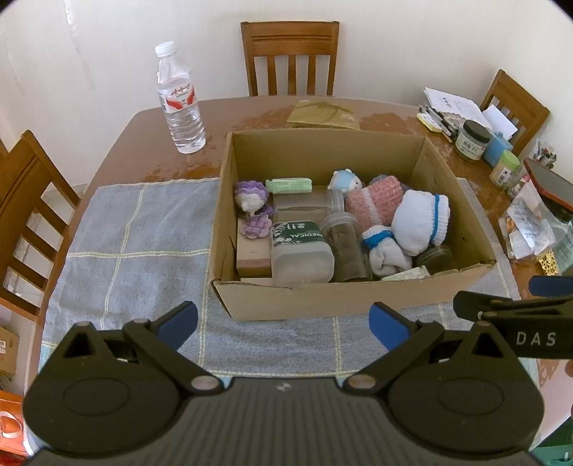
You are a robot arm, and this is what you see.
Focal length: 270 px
From the lens, the cardboard box seen at column 322, row 297 is about 231 millimetres away.
Between the small blue-capped doll seen at column 345, row 181 and the wooden chair seen at column 290, row 57, the one that comes first in depth is the small blue-capped doll.
The grey checked cloth seen at column 136, row 229 sits 363 millimetres from the camera.
The image puts the pink knitted cloth seen at column 369, row 206 at a depth of 332 millimetres.
